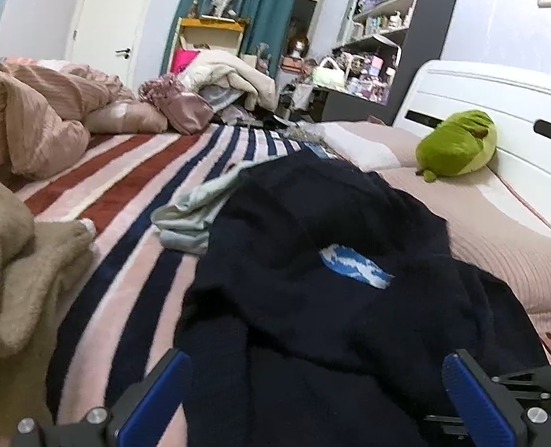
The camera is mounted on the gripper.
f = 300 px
**Point 280,442 and point 135,66: which of them is farther from the lens?**
Measured from the camera, the farther of point 280,442 and point 135,66 is point 135,66.

**What is the direct line distance between point 287,291 and point 331,24?**
From point 287,291 to point 331,24 it is 10.7 ft.

**depth of point 287,291**
In camera coordinates, point 287,291 has a depth of 1.0 ft.

**How far back from the lens is point 388,56?**
Point 388,56 sits 6.2 ft from the camera.

